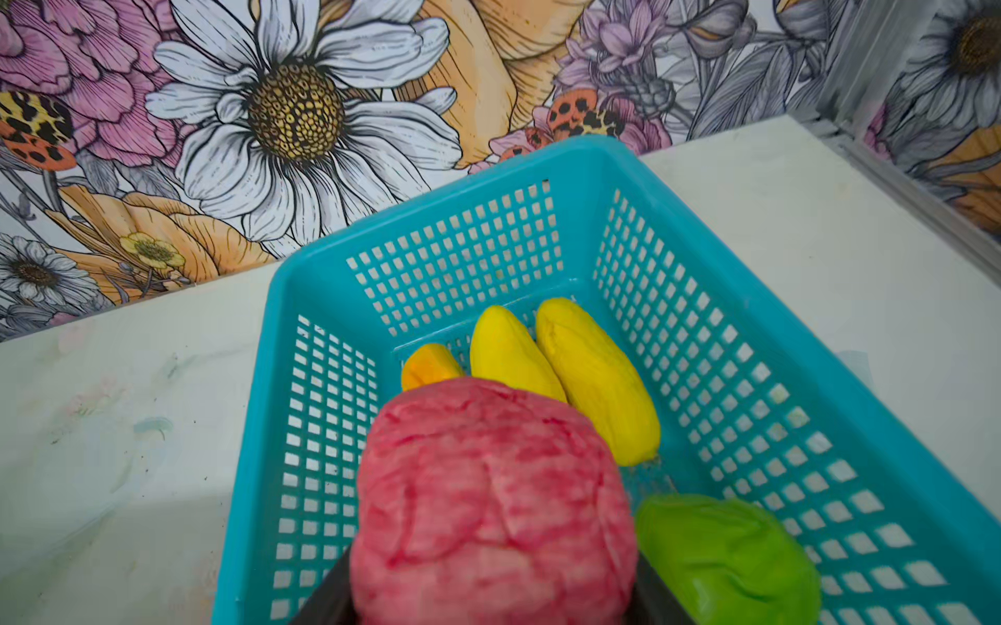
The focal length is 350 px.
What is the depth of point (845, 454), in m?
0.129
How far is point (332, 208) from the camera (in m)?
0.435
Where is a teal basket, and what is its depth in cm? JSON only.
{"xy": [564, 224], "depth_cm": 28.3}
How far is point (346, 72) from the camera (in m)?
0.330
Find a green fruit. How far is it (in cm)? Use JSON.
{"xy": [738, 571], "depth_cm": 13.5}
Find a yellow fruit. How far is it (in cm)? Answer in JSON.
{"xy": [596, 372], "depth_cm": 23.1}
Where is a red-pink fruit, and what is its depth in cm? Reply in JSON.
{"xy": [495, 522], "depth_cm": 6.0}
